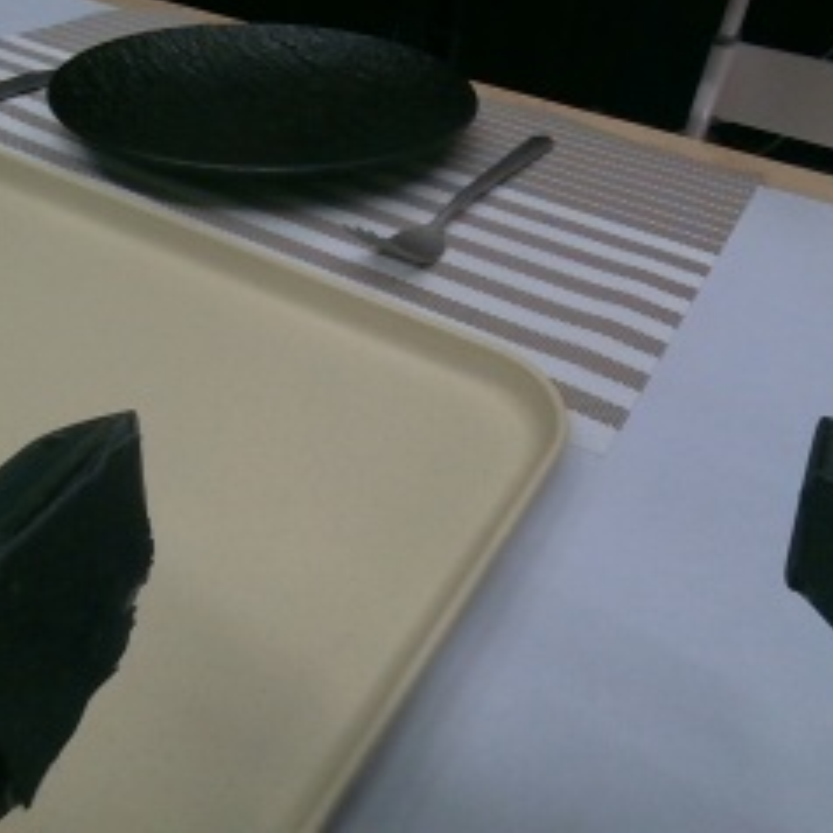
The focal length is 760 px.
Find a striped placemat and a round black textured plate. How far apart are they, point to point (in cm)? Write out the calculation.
Striped placemat: at (568, 274), depth ≈ 30.4 cm
Round black textured plate: at (260, 99), depth ≈ 40.0 cm
Difference in the image plane ≈ 17.7 cm
Depth difference = 40.0 - 30.4 = 9.6 cm
Distance = sqrt(difference in the image plane^2 + depth difference^2) = sqrt(17.7^2 + 9.6^2) = 20.1 cm
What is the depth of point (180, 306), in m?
0.26
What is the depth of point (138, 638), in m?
0.17
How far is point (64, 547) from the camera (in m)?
0.07
